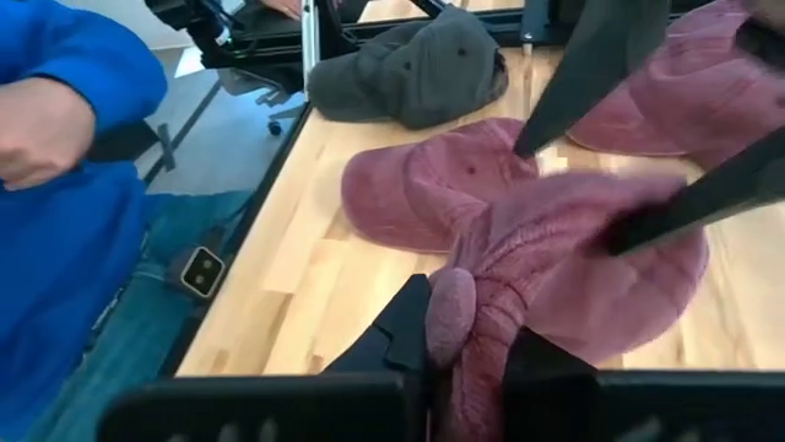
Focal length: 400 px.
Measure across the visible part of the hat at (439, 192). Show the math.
Actual size ≈ 21.5 cm
Endpoints: (347, 217), (537, 167)
Size in the image = √((537 - 347)² + (217 - 167)²) = 196 px
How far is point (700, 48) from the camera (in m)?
0.392
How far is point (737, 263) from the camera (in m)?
0.340
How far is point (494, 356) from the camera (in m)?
0.063
